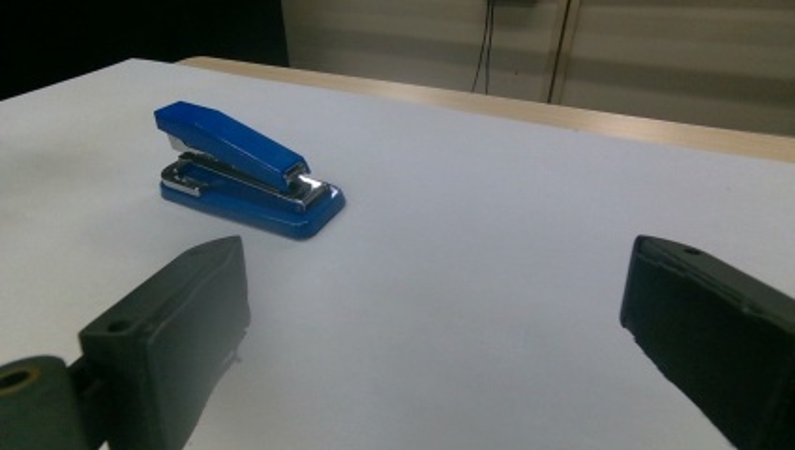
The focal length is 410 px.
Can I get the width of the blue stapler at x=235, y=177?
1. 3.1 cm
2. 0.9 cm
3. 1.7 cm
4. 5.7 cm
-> 4.
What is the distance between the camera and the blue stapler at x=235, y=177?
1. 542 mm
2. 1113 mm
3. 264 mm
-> 3.
